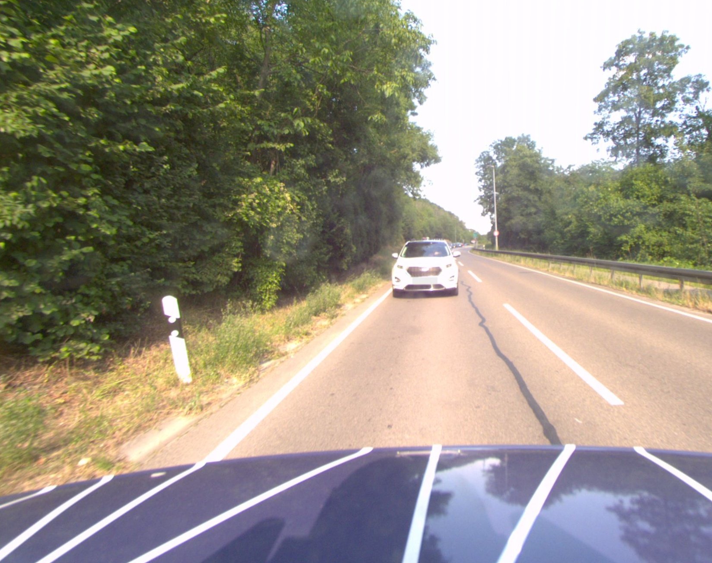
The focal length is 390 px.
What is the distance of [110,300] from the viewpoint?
18.9 ft

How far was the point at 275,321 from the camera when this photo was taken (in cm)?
911

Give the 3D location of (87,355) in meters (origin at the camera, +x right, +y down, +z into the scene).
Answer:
(-3.20, 0.88, 5.79)

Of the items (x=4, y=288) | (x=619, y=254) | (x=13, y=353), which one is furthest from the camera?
(x=619, y=254)

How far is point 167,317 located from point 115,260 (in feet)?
5.87

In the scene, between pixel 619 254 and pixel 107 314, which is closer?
pixel 107 314

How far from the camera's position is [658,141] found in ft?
75.7

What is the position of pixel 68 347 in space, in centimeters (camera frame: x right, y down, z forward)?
(-322, 73, 547)

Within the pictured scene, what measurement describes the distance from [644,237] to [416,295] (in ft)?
45.4

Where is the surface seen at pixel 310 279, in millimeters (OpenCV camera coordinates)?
(-1164, -77, 11955)

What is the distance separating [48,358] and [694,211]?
73.7 ft

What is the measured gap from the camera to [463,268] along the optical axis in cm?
2370

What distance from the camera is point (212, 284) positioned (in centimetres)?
762

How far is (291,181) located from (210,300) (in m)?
3.36

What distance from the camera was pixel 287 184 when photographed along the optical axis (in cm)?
1019

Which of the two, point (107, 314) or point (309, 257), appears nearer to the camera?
point (107, 314)

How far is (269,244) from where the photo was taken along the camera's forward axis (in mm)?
8956

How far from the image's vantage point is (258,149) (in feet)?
26.3

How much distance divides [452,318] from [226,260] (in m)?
4.67

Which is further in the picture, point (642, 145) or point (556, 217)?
point (556, 217)

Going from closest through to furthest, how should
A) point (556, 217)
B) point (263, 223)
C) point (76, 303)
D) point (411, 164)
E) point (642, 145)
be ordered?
point (76, 303) → point (263, 223) → point (411, 164) → point (642, 145) → point (556, 217)

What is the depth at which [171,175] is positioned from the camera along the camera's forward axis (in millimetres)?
6247

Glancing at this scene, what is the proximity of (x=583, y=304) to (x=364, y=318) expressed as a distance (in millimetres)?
5694
